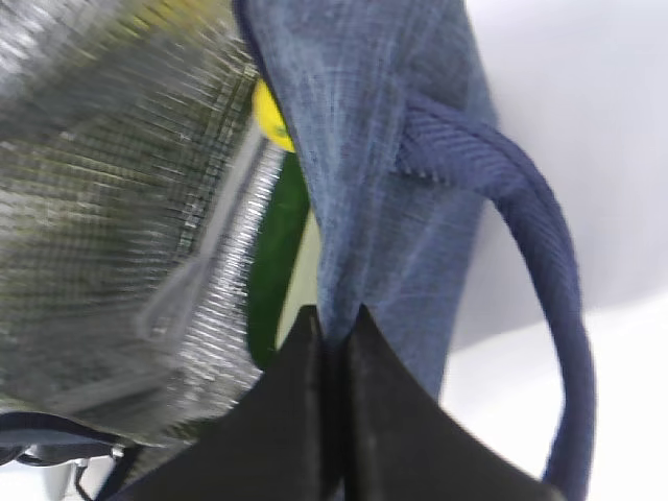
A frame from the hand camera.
1. Measured from the camera, is the surface at <629, 39> farther than the surface at <373, 399>? Answer yes or no.
Yes.
2. Estimate the camera's range to the surface at <561, 401>. Give it in mm. Number only.
224
3. Please determine how far apart the surface at <516, 355> and the surface at <537, 395> are. Give it in mm. Number only.
19
4. Does the surface at <516, 355> fall at a range of less than 410 mm from the camera? Answer yes or no.
Yes.
5. Checking: how far is the surface at <467, 419> from my camera right now? Give it in mm. Number only.
262
6. how far away is the surface at <537, 395> from the camera in this shot
Give it in mm. Number only.
233
